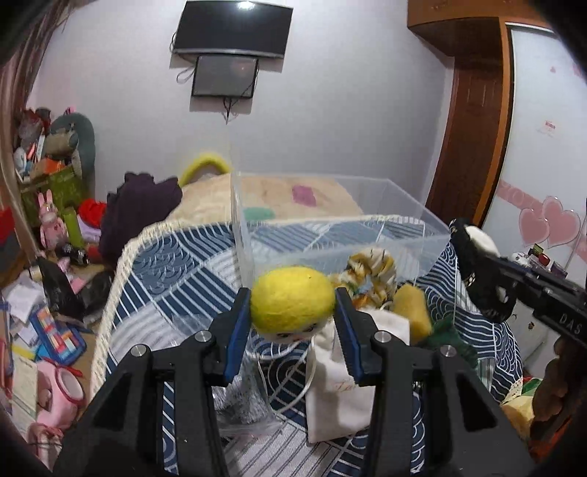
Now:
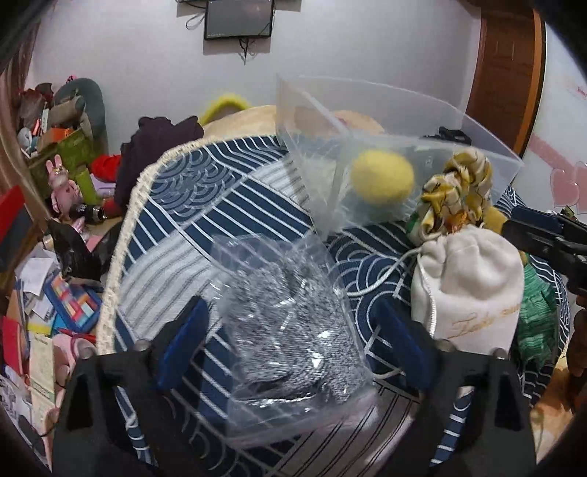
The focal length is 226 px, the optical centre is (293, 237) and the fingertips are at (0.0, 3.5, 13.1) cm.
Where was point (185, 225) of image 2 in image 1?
[157, 299]
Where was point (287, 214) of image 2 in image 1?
[228, 298]
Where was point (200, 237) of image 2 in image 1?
[167, 310]
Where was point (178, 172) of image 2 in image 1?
[153, 253]
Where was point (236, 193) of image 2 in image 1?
[193, 278]
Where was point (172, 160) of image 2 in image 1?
[149, 242]
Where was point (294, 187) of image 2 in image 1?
[236, 275]
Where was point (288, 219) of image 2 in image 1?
[229, 302]
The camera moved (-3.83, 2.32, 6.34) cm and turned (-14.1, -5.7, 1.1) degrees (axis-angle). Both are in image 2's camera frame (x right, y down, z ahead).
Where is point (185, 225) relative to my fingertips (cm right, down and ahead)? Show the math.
In image 1: (157, 299)
Lens distortion: too large to triangulate
Estimated depth: about 15.3 cm
Right of the camera: about -7.9 cm
Down from the camera: about -0.9 cm
Offset = (right, down, depth) - fingertips = (-7.9, -0.9, 15.3) - (0.0, 3.5, 13.1) = (-7.9, -4.4, 2.2) cm
Would closing now pinch that exact spot? no
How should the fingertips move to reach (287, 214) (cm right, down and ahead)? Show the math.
In image 1: (228, 298)
Lens distortion: too large to triangulate
Estimated depth: about 16.5 cm
Right of the camera = (x - centre x) * depth / focal length = (287 - 293) * 16.5 / 226 = -0.4 cm
Down from the camera = (y - centre y) * depth / focal length = (214 - 237) * 16.5 / 226 = -1.7 cm
Offset = (right, down, depth) - fingertips = (-0.4, -1.7, 16.5) - (0.0, 3.5, 13.1) = (-0.4, -5.2, 3.4) cm
Would closing now pinch that exact spot? no
